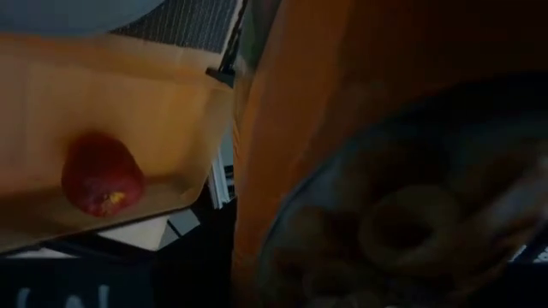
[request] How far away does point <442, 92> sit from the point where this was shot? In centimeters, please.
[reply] 5
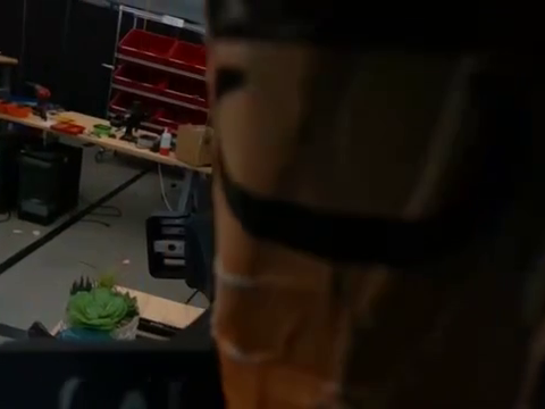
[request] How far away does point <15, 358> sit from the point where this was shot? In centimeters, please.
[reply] 3
